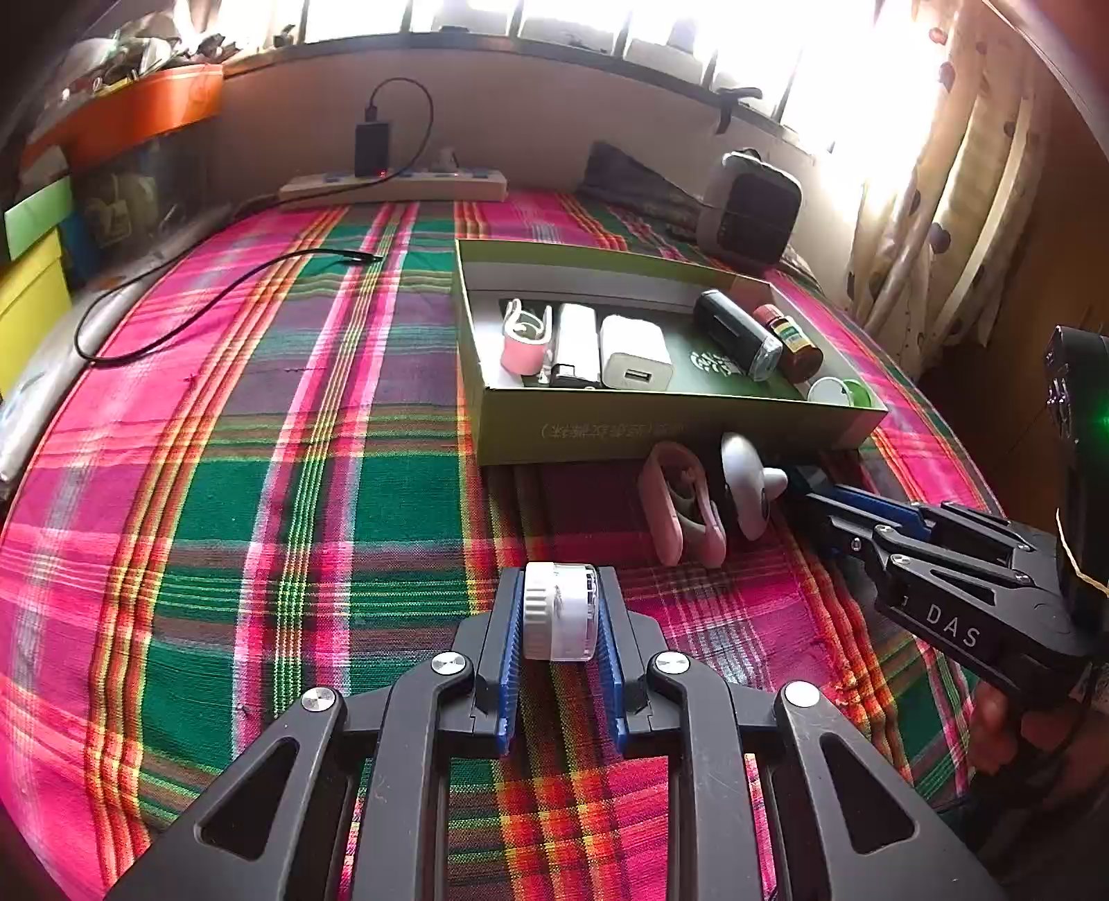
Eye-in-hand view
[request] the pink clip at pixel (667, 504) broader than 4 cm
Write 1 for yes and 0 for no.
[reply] 0
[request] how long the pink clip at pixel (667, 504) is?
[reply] about 4.4 cm
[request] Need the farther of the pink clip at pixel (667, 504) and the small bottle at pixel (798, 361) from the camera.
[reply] the small bottle
